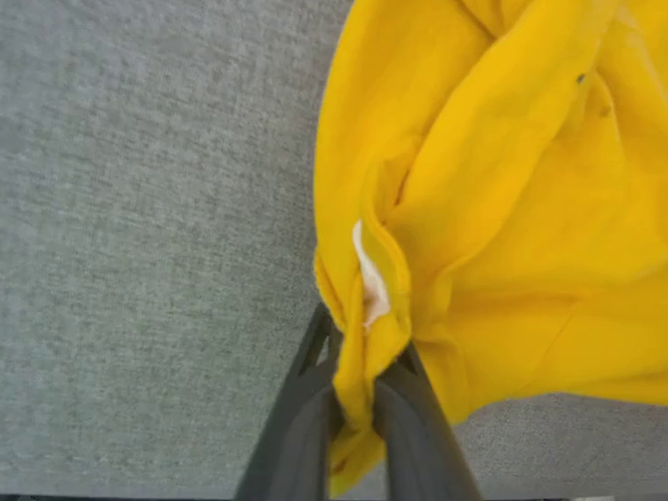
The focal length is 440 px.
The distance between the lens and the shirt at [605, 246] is 13 centimetres.
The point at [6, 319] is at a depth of 10 centimetres.
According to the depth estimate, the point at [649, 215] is 13 centimetres from the camera.
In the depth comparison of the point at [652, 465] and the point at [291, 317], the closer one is the point at [291, 317].
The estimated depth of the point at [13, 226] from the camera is 10 centimetres.
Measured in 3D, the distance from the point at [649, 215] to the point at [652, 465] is 18 centimetres.
